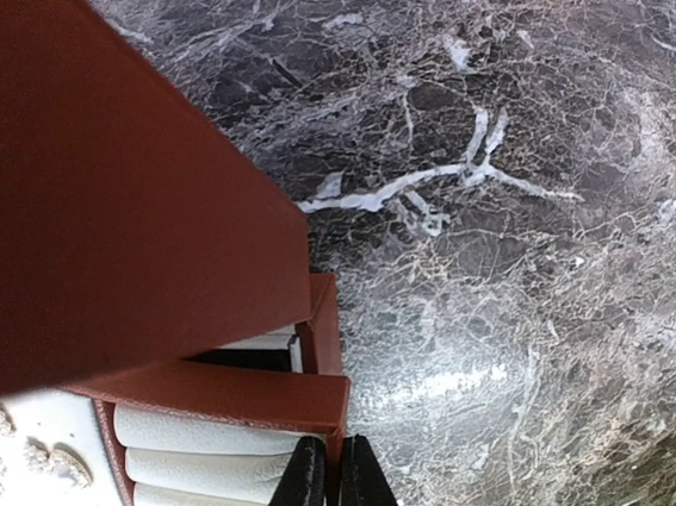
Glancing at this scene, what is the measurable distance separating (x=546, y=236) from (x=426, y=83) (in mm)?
78

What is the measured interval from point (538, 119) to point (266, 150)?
0.363 ft

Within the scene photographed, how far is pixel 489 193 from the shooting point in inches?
6.00

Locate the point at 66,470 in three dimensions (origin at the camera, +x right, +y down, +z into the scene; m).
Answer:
(-0.081, 0.066, 0.092)

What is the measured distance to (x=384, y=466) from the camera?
17.9 centimetres

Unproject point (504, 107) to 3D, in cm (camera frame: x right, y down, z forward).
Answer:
(6.6, -5.7, 14.6)

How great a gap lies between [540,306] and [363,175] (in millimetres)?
93

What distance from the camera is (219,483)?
0.091 meters

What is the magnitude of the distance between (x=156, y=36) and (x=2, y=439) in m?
0.172

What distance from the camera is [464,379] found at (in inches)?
6.58

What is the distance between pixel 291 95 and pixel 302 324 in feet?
0.305

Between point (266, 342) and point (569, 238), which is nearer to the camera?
point (266, 342)

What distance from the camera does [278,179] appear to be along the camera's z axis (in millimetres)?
159

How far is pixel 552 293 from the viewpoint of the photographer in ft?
0.515

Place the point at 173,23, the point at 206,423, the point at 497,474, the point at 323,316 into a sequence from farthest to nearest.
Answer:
the point at 497,474 > the point at 173,23 > the point at 323,316 > the point at 206,423

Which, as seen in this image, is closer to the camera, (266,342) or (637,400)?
(266,342)

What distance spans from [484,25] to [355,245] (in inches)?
4.14

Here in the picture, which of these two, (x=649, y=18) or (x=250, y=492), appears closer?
(x=250, y=492)

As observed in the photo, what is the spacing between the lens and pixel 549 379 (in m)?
0.164

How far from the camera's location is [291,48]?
14.9cm

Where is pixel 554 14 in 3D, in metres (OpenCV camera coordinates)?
(0.092, -0.100, 0.135)

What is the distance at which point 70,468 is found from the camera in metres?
0.091

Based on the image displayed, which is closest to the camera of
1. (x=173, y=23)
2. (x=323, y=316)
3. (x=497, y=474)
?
(x=323, y=316)
